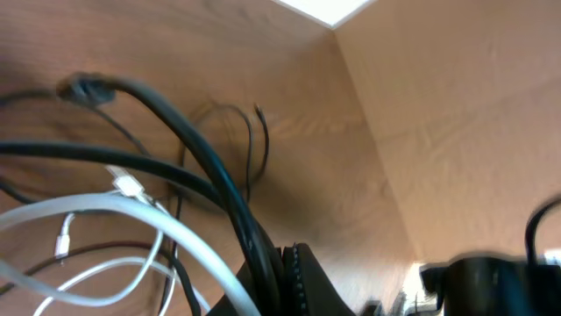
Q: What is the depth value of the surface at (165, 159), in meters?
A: 0.349 m
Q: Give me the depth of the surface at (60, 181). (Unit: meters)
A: 0.262 m
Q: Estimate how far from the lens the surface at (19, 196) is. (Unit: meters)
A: 0.237 m
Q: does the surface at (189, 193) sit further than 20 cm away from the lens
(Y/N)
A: Y
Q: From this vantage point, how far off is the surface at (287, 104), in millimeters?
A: 599 mm
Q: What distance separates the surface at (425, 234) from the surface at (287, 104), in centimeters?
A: 60.8 cm
